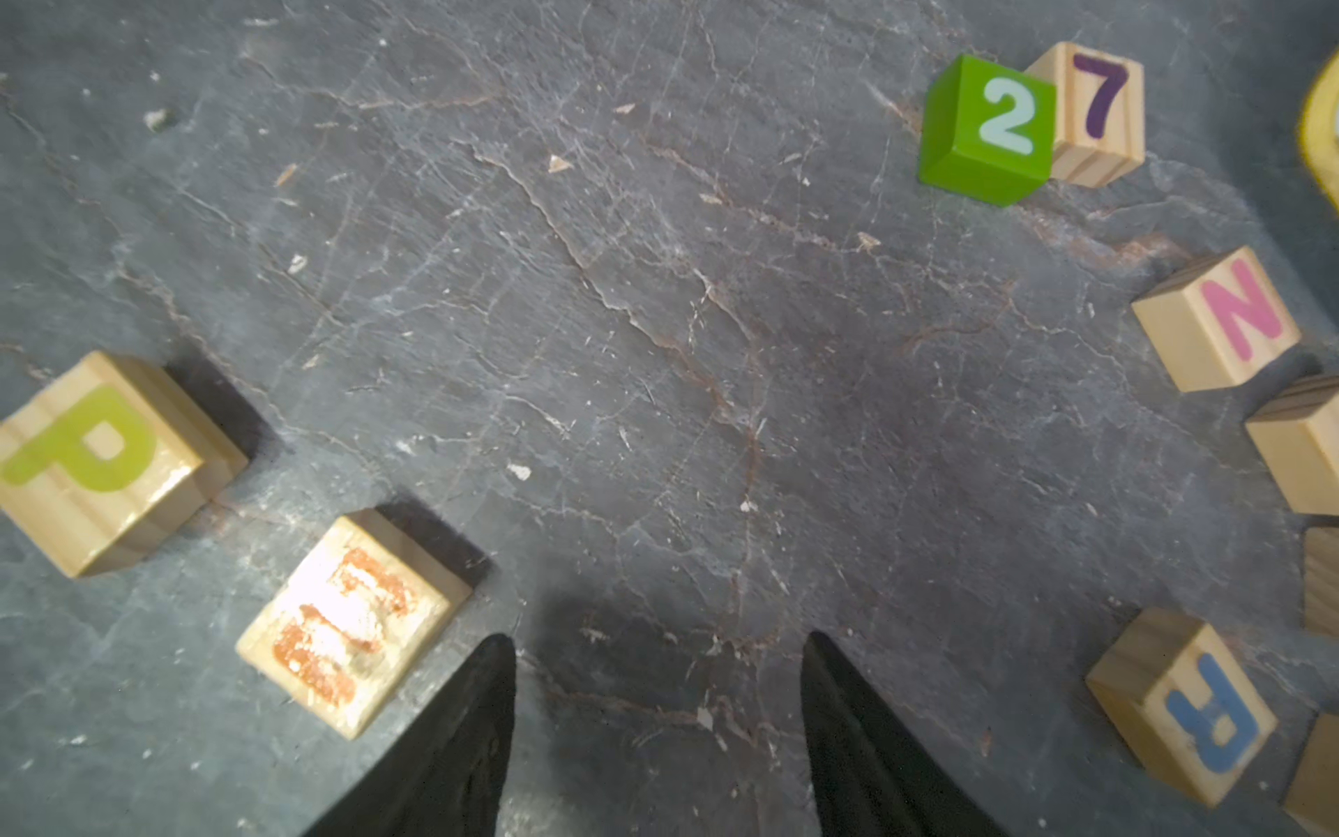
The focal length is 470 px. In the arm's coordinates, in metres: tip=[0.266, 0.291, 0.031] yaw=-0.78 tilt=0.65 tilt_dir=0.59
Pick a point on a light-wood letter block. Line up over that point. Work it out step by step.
Light-wood letter block: at (118, 457)
Going straight down, the gripper lands at: (649, 643)
Offset right in the picture ≈ -0.106 m
Offset up in the picture ≈ 0.039 m
Picture right, in the arm's axes = (cos(yaw), sin(yaw)) = (cos(-0.78), sin(-0.78)) = (0.711, -0.703)
Picture up, in the arm's axes = (-sin(yaw), cos(yaw)) = (0.703, 0.711)
Move = offset right · picture right + offset up · picture up = -0.106 · (0.711, -0.703) + 0.039 · (0.703, 0.711) = (-0.048, 0.102) m
New position = tip + move = (0.266, 0.291) + (-0.048, 0.102) = (0.218, 0.393) m
Distance to move = √((-0.048)² + 0.102²) = 0.113 m
Lined up before the move (within 0.02 m)? 0.113 ≥ 0.02, so no
